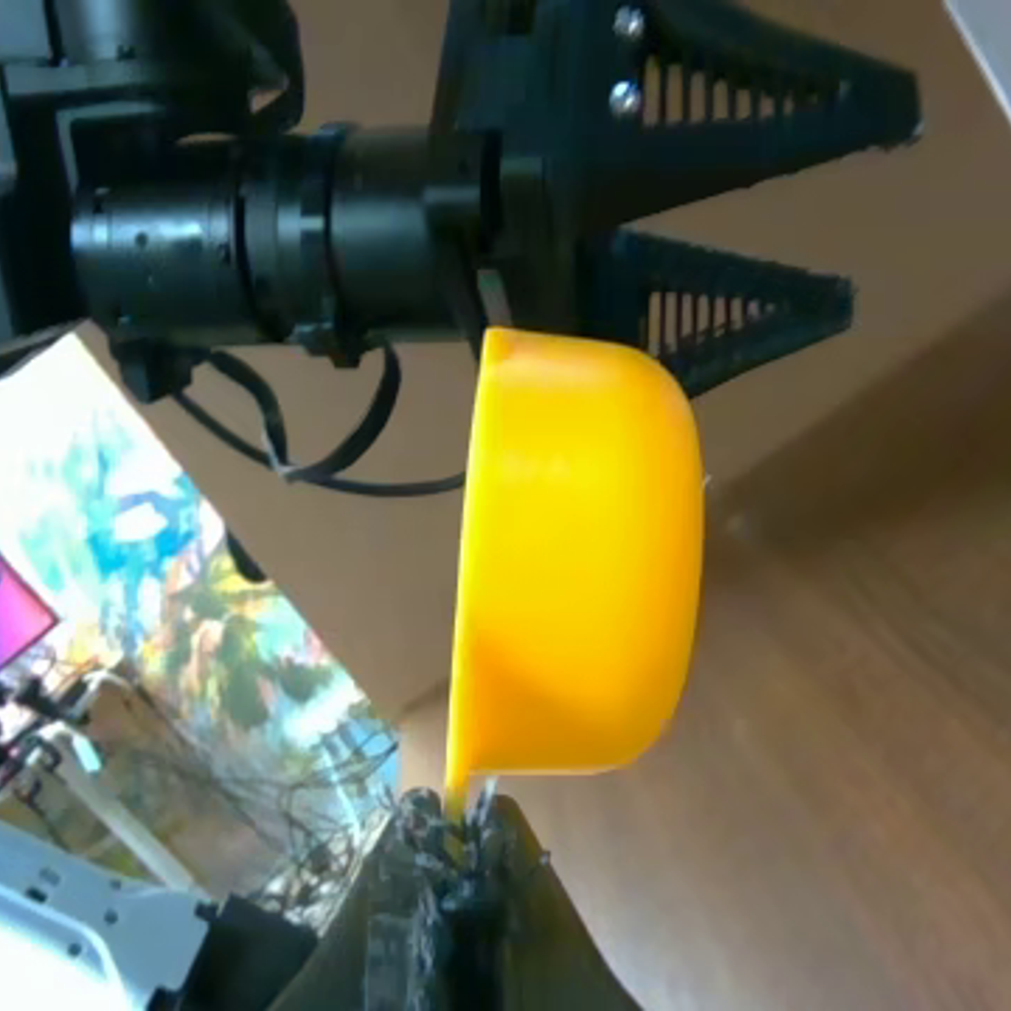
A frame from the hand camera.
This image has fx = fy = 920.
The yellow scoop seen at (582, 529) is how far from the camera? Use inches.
It's about 4.1 inches away.
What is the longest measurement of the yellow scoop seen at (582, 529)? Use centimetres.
Somewhere around 5.3 centimetres.
